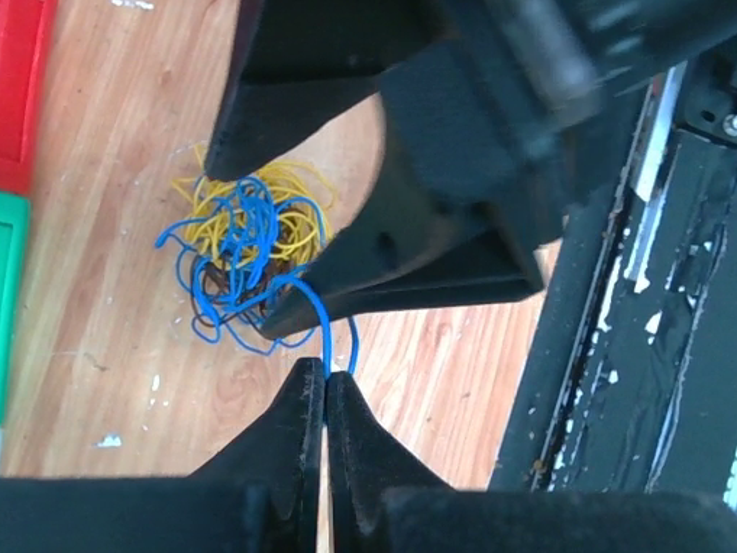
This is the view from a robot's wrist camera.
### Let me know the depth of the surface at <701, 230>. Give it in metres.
0.422 metres

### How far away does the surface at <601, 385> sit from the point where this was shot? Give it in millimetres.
407 millimetres

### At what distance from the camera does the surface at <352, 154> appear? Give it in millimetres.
380 millimetres

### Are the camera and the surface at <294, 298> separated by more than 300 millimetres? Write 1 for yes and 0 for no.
0

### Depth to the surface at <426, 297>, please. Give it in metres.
0.171 metres

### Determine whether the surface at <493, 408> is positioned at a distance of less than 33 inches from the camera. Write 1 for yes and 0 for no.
1

